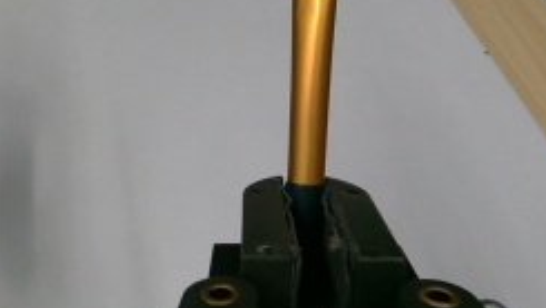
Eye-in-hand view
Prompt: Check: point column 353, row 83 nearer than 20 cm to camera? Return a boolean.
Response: false

